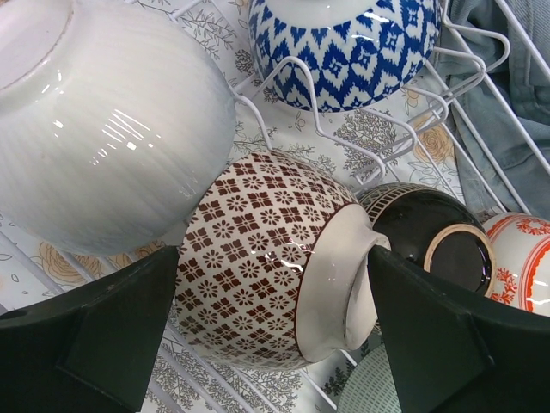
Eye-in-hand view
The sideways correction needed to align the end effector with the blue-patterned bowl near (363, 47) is 45 mm to the right.
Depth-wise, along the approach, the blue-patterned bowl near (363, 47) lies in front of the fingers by 86 mm.
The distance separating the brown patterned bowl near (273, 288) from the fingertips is 22 mm.
